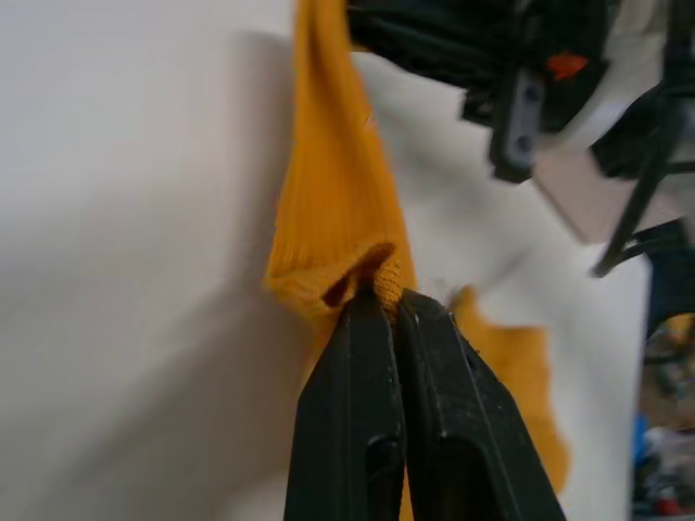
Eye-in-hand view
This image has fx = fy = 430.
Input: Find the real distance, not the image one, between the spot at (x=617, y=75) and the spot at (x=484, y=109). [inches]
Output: About 1.8 inches.
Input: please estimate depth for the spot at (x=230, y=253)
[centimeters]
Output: About 13.1 centimeters.
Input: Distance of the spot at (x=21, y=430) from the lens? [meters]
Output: About 0.080 meters.
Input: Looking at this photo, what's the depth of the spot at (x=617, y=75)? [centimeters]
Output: About 14.2 centimeters.
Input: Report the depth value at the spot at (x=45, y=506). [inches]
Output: About 3.1 inches.
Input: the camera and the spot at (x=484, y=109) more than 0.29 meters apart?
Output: No.
